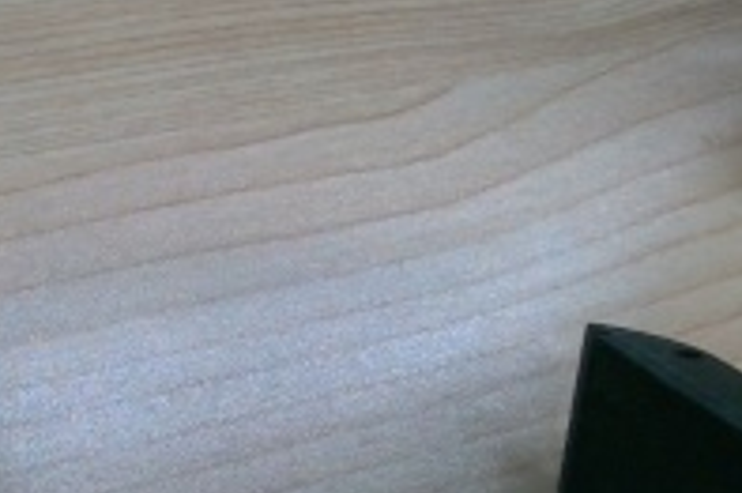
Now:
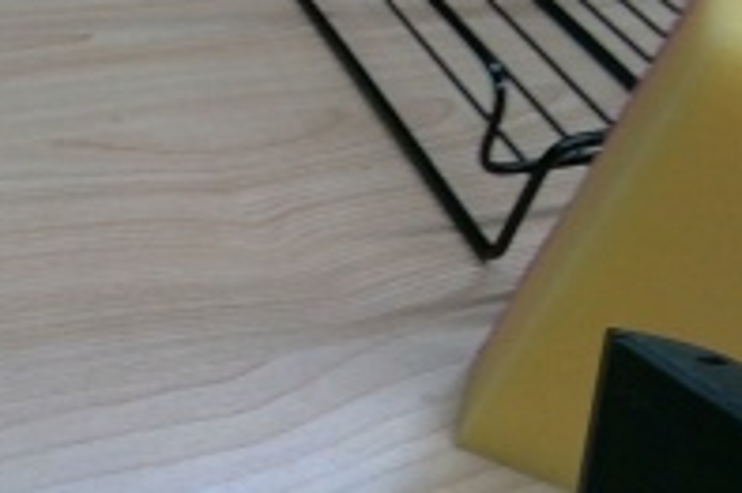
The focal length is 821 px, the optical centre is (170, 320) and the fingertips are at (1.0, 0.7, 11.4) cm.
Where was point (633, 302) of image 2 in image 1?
out of view
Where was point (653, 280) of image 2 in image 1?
out of view
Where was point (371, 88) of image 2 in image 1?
out of view
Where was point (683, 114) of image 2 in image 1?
out of view
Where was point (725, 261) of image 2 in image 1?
out of view
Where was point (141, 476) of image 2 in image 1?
[266, 253]
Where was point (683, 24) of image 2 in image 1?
out of view
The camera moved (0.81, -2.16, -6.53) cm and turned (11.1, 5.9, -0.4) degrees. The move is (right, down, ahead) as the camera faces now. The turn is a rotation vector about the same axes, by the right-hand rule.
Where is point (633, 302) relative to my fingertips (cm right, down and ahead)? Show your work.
Match in image 1: out of view, so can't triangulate
Estimated depth ≈ 15.1 cm
Right of the camera = (x − centre x) × depth ÷ focal length = (633 − 170) × 15.1 ÷ 821 = 8.5 cm
Down from the camera = (y − centre y) × depth ÷ focal length = (302 − 320) × 15.1 ÷ 821 = -0.3 cm
Offset = (right, down, depth) − fingertips = (8.5, -0.3, 15.1) − (1.0, 0.7, 11.4) = (7.5, -1.0, 3.7) cm
Would closing now pinch that exact spot? no
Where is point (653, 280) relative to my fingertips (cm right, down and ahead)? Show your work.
Match in image 1: out of view, so can't triangulate
Estimated depth ≈ 14.6 cm
Right of the camera = (x − centre x) × depth ÷ focal length = (653 − 170) × 14.6 ÷ 821 = 8.6 cm
Down from the camera = (y − centre y) × depth ÷ focal length = (280 − 320) × 14.6 ÷ 821 = -0.7 cm
Offset = (right, down, depth) − fingertips = (8.6, -0.7, 14.6) − (1.0, 0.7, 11.4) = (7.6, -1.4, 3.2) cm
Would closing now pinch that exact spot? no
